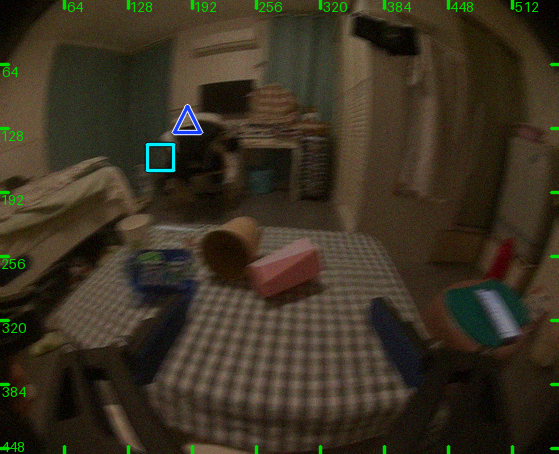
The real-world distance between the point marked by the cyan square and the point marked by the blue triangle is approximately 1.8 m.
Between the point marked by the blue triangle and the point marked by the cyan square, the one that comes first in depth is the point marked by the blue triangle.
